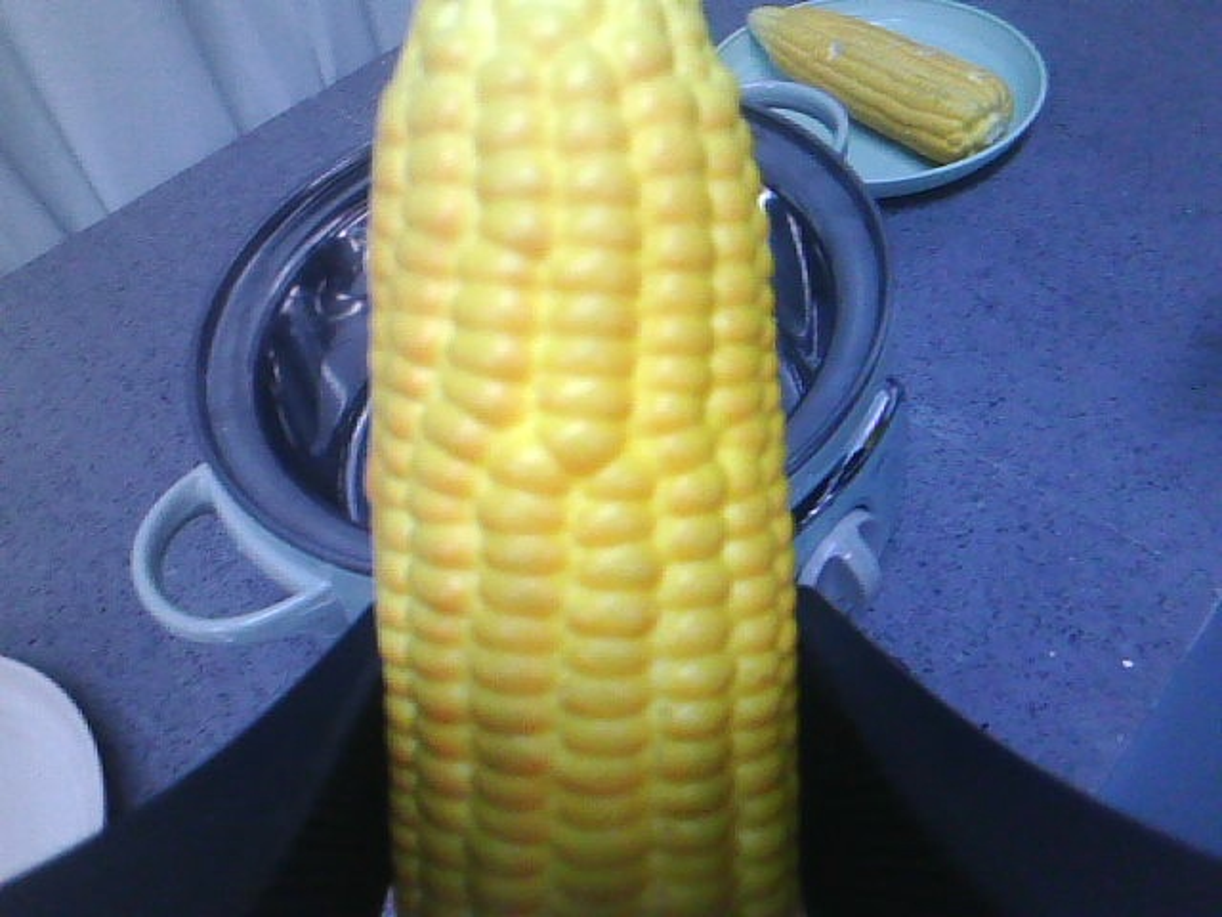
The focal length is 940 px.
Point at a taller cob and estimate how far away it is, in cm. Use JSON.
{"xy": [583, 554], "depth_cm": 8.7}
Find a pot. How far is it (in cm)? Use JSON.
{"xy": [281, 373], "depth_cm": 35.2}
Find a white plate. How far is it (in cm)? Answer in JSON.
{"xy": [961, 29], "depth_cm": 58.8}
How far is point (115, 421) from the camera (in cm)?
50.7
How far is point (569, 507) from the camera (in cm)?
8.7
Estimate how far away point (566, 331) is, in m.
0.086
